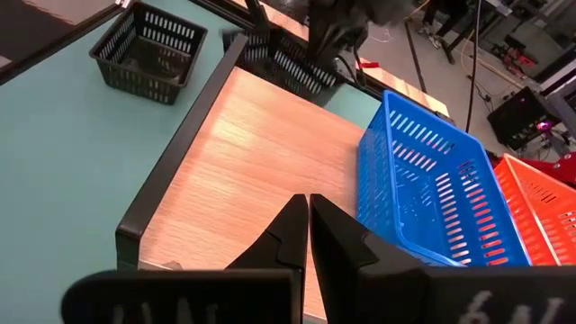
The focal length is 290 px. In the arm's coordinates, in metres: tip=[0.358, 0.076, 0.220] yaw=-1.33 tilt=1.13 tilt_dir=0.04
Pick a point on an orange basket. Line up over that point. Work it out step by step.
Orange basket: at (541, 198)
Spot straight below the gripper: below the picture
Gap right in the picture ~ 0.302 m
Gap up in the picture ~ 0.118 m
Picture right, in the arm's axes = (cos(yaw), sin(yaw)) = (cos(-1.33), sin(-1.33)) = (0.238, -0.971)
Picture up, in the arm's axes = (-sin(yaw), cos(yaw)) = (0.971, 0.238)
Move = gap right * picture right + gap up * picture up = 0.302 * (0.238, -0.971) + 0.118 * (0.971, 0.238) = (0.186, -0.265) m
Target = tip + move = (0.358, 0.076) + (0.186, -0.265) = (0.544, -0.189) m
Length of the move = sqrt(0.186**2 + (-0.265)**2) = 0.324 m
Lined up before moving (within 0.02 m)? 0.324 >= 0.02, so no
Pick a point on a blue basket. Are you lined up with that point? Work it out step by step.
Blue basket: at (433, 206)
Spot straight below the gripper: below the picture
Gap right in the picture ~ 0.171 m
Gap up in the picture ~ 0.093 m
Picture right, in the arm's axes = (cos(yaw), sin(yaw)) = (cos(-1.33), sin(-1.33)) = (0.238, -0.971)
Picture up, in the arm's axes = (-sin(yaw), cos(yaw)) = (0.971, 0.238)
Move = gap right * picture right + gap up * picture up = 0.171 * (0.238, -0.971) + 0.093 * (0.971, 0.238) = (0.131, -0.144) m
Target = tip + move = (0.358, 0.076) + (0.131, -0.144) = (0.489, -0.068) m
Length of the move = sqrt(0.131**2 + (-0.144)**2) = 0.195 m
Lined up (within 0.02 m)? 0.195 >= 0.02, so no
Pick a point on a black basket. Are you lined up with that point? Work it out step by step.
Black basket: at (145, 52)
Spot straight below the gripper: below the picture
Gap right in the picture ~ -0.160 m
Gap up in the picture ~ 0.359 m
Picture right, in the arm's axes = (cos(yaw), sin(yaw)) = (cos(-1.33), sin(-1.33)) = (0.238, -0.971)
Picture up, in the arm's axes = (-sin(yaw), cos(yaw)) = (0.971, 0.238)
Move = gap right * picture right + gap up * picture up = -0.160 * (0.238, -0.971) + 0.359 * (0.971, 0.238) = (0.311, 0.241) m
Target = tip + move = (0.358, 0.076) + (0.311, 0.241) = (0.669, 0.317) m
Length of the move = sqrt(0.311**2 + 0.241**2) = 0.393 m
Lined up (within 0.02 m)? 0.393 >= 0.02, so no
